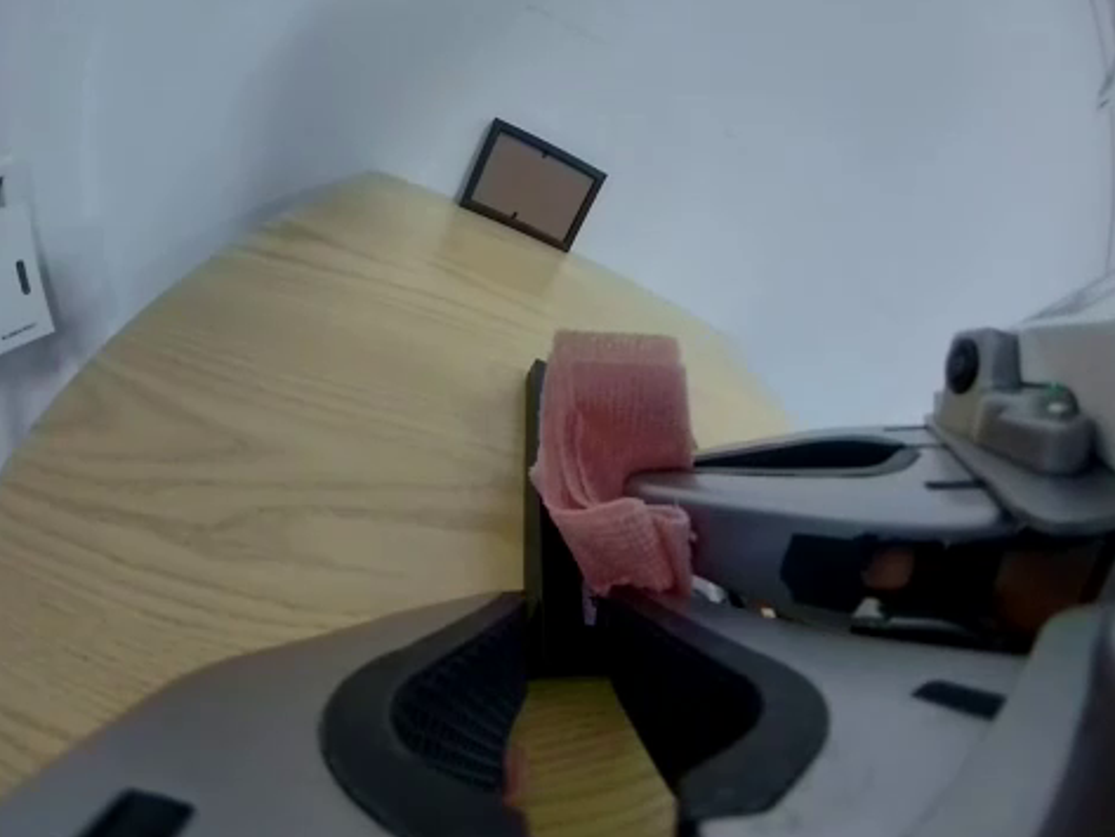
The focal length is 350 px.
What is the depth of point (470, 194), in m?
0.38
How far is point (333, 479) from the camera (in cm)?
10.8
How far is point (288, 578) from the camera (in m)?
0.08
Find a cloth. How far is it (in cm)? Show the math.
Pixel: (614, 444)
Edge pixels: (536, 463), (691, 463)
Size in the image = 691 - 536 = 155 px
Actual size ≈ 5.1 cm
Distance = focal length * actual size / size in the image = 350 * 5.1 / 155 = 11.5 cm
